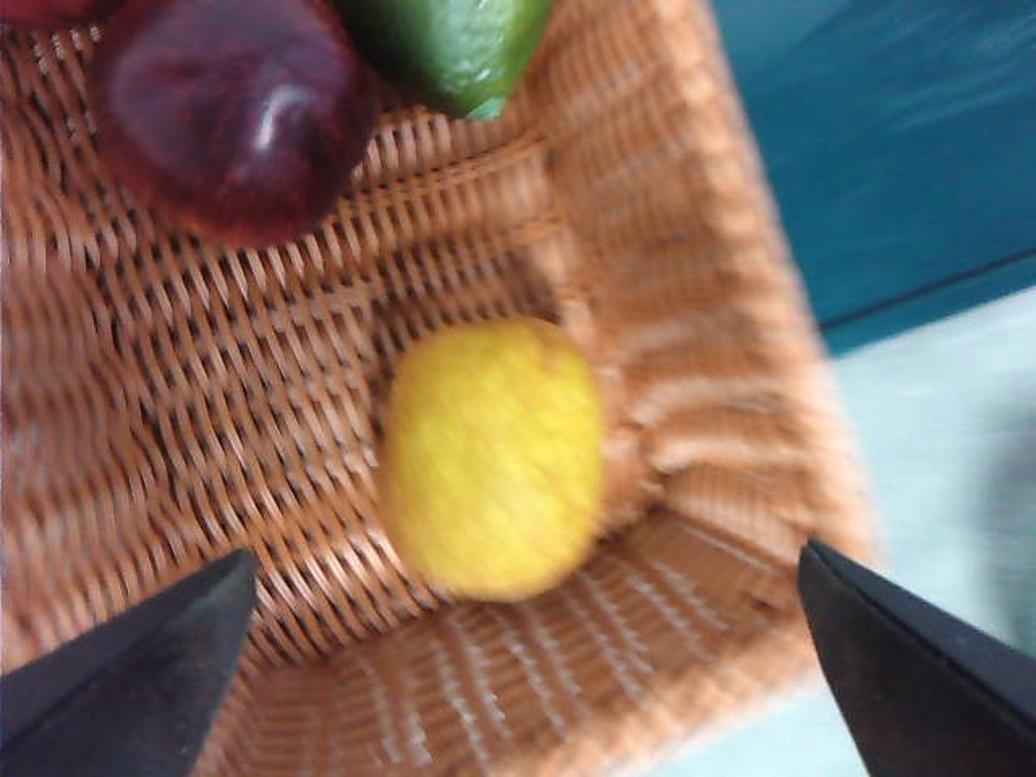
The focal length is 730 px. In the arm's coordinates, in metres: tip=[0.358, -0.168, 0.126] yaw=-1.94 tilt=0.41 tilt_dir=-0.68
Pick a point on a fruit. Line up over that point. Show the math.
Fruit: pixel (491, 452)
Going straight down, the gripper lands at: (510, 526)
Offset right in the picture ≈ -0.004 m
Offset up in the picture ≈ 0.017 m
Picture right, in the arm's axes = (cos(yaw), sin(yaw)) = (cos(-1.94), sin(-1.94)) = (-0.361, -0.933)
Picture up, in the arm's axes = (-sin(yaw), cos(yaw)) = (0.933, -0.361)
Move = offset right × picture right + offset up × picture up = -0.004 × (-0.361, -0.933) + 0.017 × (0.933, -0.361) = (0.017, -0.002) m
Goal = tip + move = (0.358, -0.168) + (0.017, -0.002) = (0.375, -0.170) m
Distance to move = √(0.017² + (-0.002)²) = 0.017 m
Already lined up (within 0.02 m)? 0.017 < 0.02, so yes
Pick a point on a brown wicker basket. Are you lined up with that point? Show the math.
Brown wicker basket: pixel (196, 384)
Going straight down, the gripper lands at: (510, 526)
Offset right in the picture ≈ -0.081 m
Offset up in the picture ≈ 0.034 m
Picture right, in the arm's axes = (cos(yaw), sin(yaw)) = (cos(-1.94), sin(-1.94)) = (-0.361, -0.933)
Picture up, in the arm's axes = (-sin(yaw), cos(yaw)) = (0.933, -0.361)
Move = offset right × picture right + offset up × picture up = -0.081 × (-0.361, -0.933) + 0.034 × (0.933, -0.361) = (0.061, 0.063) m
Goal = tip + move = (0.358, -0.168) + (0.061, 0.063) = (0.419, -0.105) m
Distance to move = √(0.061² + 0.063²) = 0.088 m
Lined up (within 0.02 m)? 0.088 ≥ 0.02, so no
